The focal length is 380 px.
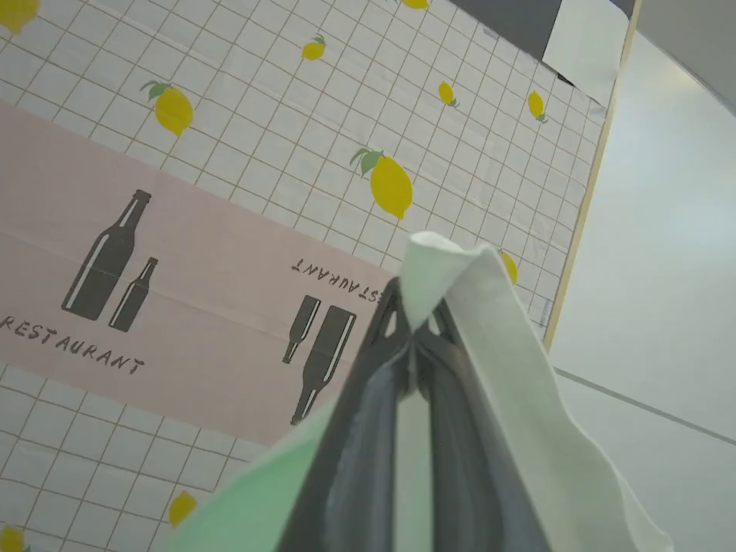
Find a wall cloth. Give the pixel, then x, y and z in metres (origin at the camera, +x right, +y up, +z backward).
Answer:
(139, 231), at (-0.329, 0.066, -0.559)

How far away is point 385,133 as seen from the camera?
65.1cm

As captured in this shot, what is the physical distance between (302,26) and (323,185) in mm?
282

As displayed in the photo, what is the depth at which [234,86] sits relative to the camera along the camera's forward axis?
601 millimetres

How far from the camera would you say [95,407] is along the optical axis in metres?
0.529

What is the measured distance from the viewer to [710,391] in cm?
86.2

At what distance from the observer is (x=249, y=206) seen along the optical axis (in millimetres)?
594

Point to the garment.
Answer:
(515,383)

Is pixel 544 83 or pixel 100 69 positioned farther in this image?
pixel 544 83

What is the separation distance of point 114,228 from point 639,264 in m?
1.031

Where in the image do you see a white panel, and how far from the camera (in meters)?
[676, 268], 0.841 meters

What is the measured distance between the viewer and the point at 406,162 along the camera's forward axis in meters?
0.656

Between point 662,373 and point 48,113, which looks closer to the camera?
point 48,113

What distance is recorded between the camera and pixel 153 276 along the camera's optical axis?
0.558 meters

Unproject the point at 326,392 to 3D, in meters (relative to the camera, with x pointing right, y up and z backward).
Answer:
(-0.063, -0.180, -0.594)

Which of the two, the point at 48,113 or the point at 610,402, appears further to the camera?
the point at 610,402

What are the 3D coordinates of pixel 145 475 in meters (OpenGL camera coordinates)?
(-0.304, -0.273, -0.533)

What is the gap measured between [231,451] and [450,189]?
0.551 m

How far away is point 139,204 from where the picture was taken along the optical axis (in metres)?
0.561

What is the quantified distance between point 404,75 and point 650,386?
89.4cm
